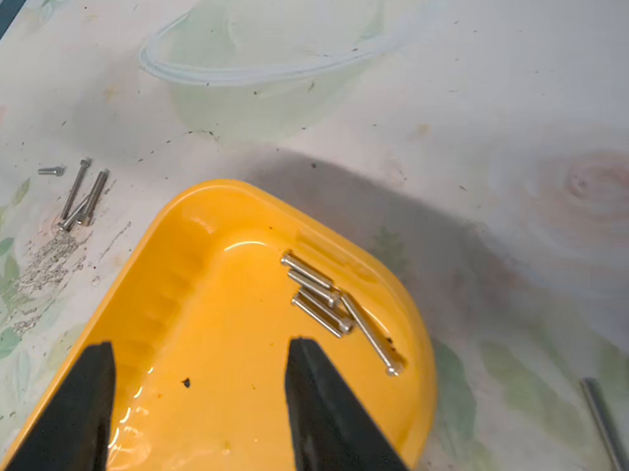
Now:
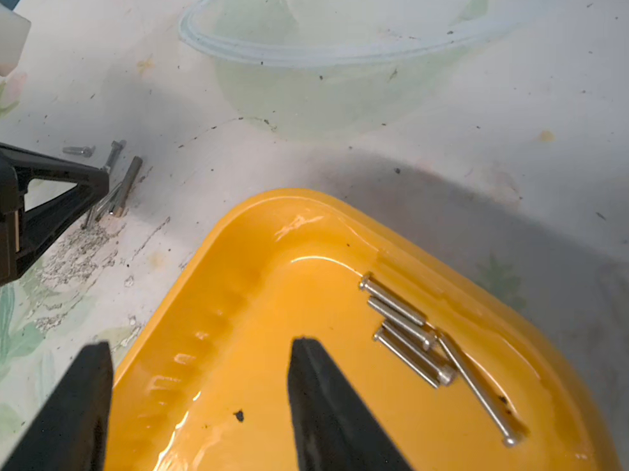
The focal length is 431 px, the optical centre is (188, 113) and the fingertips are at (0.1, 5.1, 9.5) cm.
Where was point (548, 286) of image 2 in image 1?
[424, 247]
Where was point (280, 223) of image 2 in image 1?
[215, 212]
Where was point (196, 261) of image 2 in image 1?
[140, 248]
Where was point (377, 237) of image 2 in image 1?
[292, 219]
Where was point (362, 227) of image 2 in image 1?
[280, 211]
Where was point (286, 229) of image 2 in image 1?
[221, 218]
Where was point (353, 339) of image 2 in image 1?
[278, 306]
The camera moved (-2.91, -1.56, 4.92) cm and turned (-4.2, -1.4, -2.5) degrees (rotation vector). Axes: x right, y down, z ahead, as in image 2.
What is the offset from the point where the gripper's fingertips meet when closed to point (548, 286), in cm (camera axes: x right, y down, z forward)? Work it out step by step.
Match in image 1: (424, 247)
Lens distortion: small
With the camera's turn undone = (424, 247) rotated by (4.2, 1.4, 2.5) degrees = (427, 225)
Parallax in x = 427 - 548 = -121 px
Pixels from centre = 427 - 188 = 239 px
Depth = (focal length * move right - pixels from centre * move ahead) / parallax = (431 * (-2.91) - 239 * 4.92) / (-121) = (-1254.21 - 1175.88) / (-121) = -2430.09 / (-121) = 20.1 cm
Right of the camera ≈ 16.8 cm
Down from the camera ≈ 7.5 cm
Offset = (right, down, depth) - fingertips = (16.8, 7.5, 20.1) - (0.1, 5.1, 9.5) = (16.7, 2.4, 10.6) cm
If I closed now, would that point be between the fingertips? no
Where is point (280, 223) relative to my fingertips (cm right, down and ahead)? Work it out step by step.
Match in image 1: (215, 212)
Lens distortion: small
With the camera's turn undone = (215, 212) rotated by (4.2, 1.4, 2.5) degrees = (222, 181)
Parallax in x = 222 - 280 = -58 px
Pixels from centre = 222 - 188 = 34 px
Depth = (focal length * move right - pixels from centre * move ahead) / parallax = (431 * (-2.91) - 34 * 4.92) / (-58) = (-1254.21 - 167.28) / (-58) = -1421.49 / (-58) = 24.5 cm
Right of the camera ≈ 5.3 cm
Down from the camera ≈ 5.8 cm
Offset = (right, down, depth) - fingertips = (5.3, 5.8, 24.5) - (0.1, 5.1, 9.5) = (5.2, 0.7, 15.0) cm
If I closed now, would that point be between the fingertips? no
